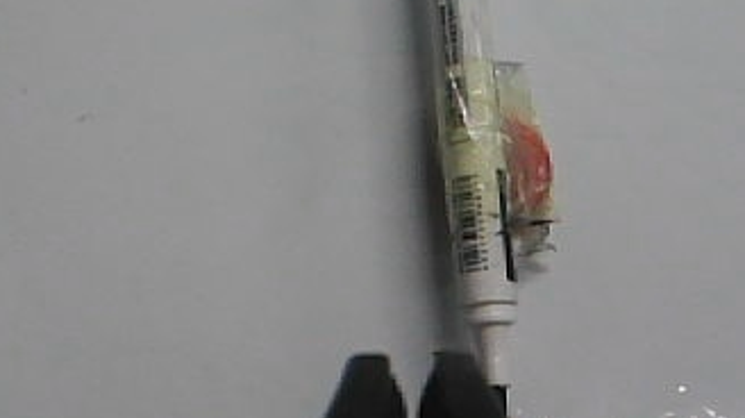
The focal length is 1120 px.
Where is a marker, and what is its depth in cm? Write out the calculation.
Location: (466, 98)
Edge pixels: (440, 148), (500, 140)
Size in pixels = sqrt((500 - 440)**2 + (148 - 140)**2) = 61 px
Physical size ~ 1.5 cm
Depth = focal length * physical size / size in pixels = 1120 * 1.5 / 61 = 27.5 cm
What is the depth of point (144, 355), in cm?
28.0
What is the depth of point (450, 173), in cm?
27.4
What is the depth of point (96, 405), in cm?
27.6
